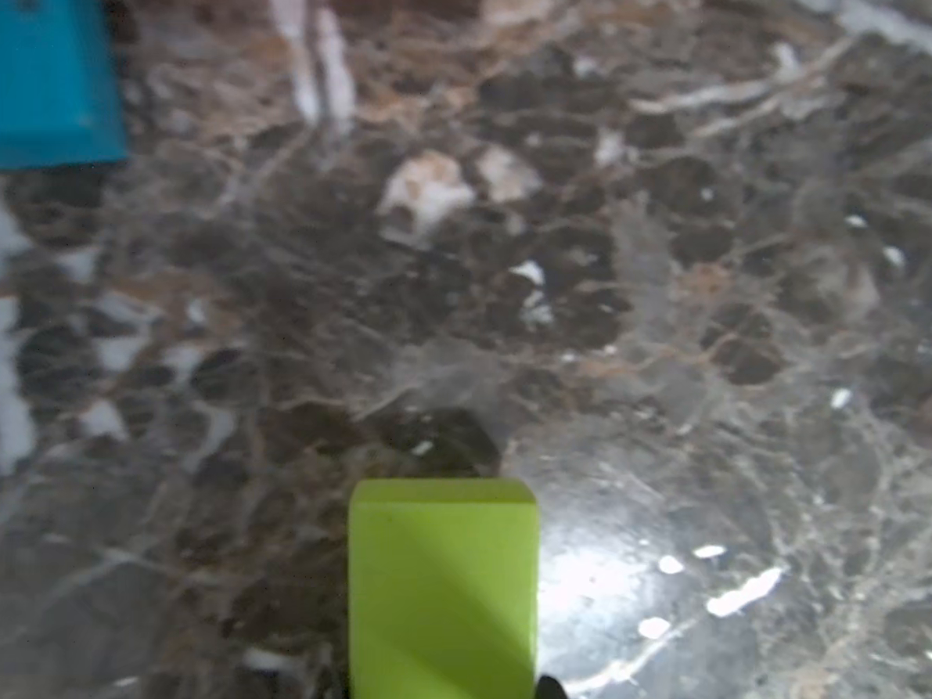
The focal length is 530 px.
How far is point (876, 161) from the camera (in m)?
0.11
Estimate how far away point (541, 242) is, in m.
0.10
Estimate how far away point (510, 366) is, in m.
0.10
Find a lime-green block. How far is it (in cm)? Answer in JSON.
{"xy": [444, 540], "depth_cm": 8.1}
